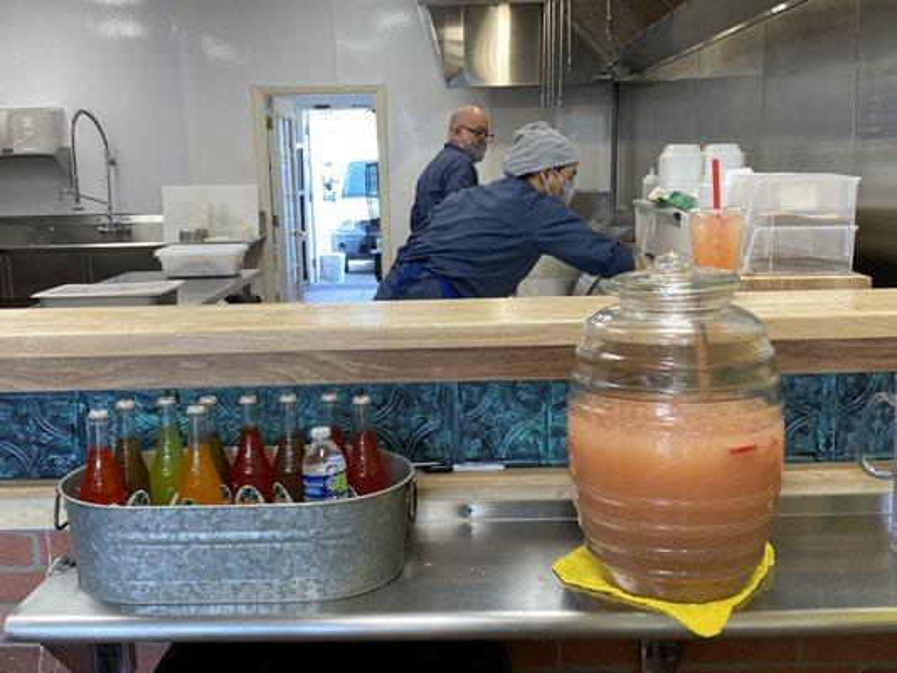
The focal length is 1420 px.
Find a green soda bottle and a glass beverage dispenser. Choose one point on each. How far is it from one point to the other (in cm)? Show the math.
Green soda bottle: pixel (167, 455), depth ~ 197.3 cm
Glass beverage dispenser: pixel (675, 434), depth ~ 171.6 cm
Offset in the image plane ~ 66.6 cm
Depth offset = 197.3 - 171.6 = 25.7 cm
Total distance = sqrt(offset in the image plane**2 + depth offset**2) = sqrt(66.6**2 + 25.7**2) = 71.4 cm
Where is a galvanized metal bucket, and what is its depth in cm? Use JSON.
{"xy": [241, 545], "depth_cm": 182.7}
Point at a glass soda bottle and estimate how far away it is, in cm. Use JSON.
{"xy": [251, 460], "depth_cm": 196.6}
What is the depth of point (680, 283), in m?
1.779
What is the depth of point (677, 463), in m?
1.715
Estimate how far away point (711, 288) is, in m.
1.778
